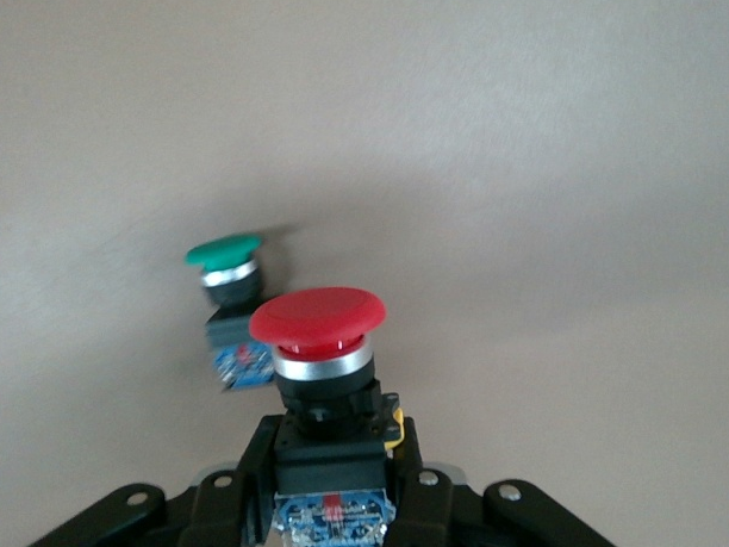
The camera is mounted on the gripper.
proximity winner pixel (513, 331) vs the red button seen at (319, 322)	the red button seen at (319, 322)
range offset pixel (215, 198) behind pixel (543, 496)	143 mm
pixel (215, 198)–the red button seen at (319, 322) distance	145 mm
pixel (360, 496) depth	138 mm
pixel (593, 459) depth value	272 mm
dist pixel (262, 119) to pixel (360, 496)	185 mm
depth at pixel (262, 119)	238 mm
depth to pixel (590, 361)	258 mm
